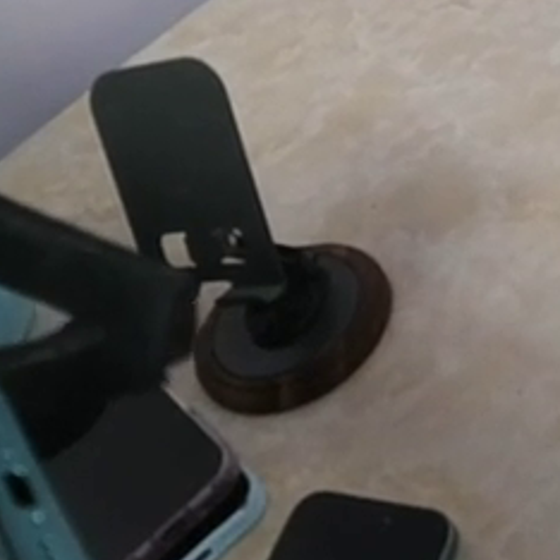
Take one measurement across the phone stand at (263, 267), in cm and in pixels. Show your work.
Real size ≈ 15.0 cm
Edges: (168, 61), (322, 393)
Size in pixels = √((322 − 168)² + (393 − 61)²) = 366 px
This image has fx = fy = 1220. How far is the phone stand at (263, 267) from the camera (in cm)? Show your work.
Distance = focal length × real size / size in pixels = 1220 × 15.0 / 366 = 50.0 cm
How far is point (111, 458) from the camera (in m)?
0.49
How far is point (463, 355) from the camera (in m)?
0.49
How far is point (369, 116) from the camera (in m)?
0.63
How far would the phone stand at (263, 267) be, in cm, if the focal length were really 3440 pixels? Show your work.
Distance = focal length × real size / size in pixels = 3440 × 15.0 / 366 = 141.0 cm
